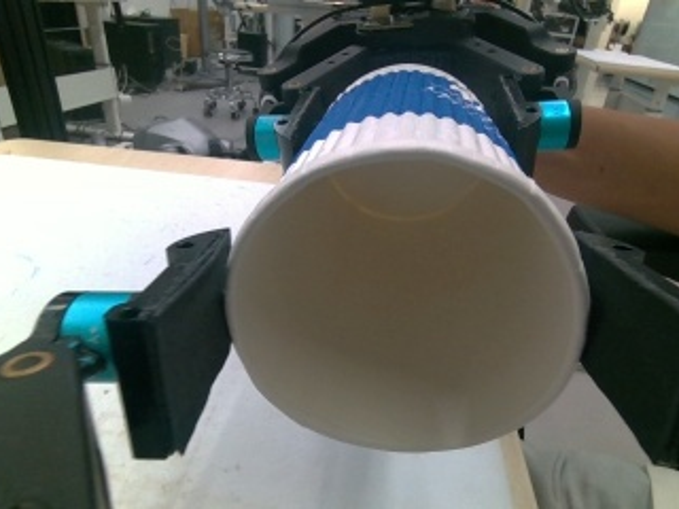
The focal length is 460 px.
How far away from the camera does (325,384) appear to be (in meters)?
0.09

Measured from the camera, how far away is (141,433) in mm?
74

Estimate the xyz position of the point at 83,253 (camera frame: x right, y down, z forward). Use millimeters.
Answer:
(-198, -1, 360)

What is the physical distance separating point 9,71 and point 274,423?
133.2 cm

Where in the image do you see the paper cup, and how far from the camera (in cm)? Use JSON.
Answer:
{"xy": [404, 308], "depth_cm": 9.3}

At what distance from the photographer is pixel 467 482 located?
20.4 centimetres

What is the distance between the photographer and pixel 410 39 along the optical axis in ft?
0.59

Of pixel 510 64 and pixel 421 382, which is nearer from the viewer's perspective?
pixel 421 382

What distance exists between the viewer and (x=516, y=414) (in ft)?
0.29

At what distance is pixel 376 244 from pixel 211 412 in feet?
0.58

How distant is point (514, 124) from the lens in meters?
0.13

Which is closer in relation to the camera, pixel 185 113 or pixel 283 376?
pixel 283 376

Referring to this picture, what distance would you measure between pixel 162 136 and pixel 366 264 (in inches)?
80.23

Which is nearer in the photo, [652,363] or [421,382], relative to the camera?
[652,363]

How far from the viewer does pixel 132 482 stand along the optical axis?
0.20 m

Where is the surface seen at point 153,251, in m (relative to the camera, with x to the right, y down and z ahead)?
(-0.147, -0.002, 0.369)

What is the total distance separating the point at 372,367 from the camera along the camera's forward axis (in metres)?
0.10

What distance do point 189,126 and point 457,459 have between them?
204.9cm
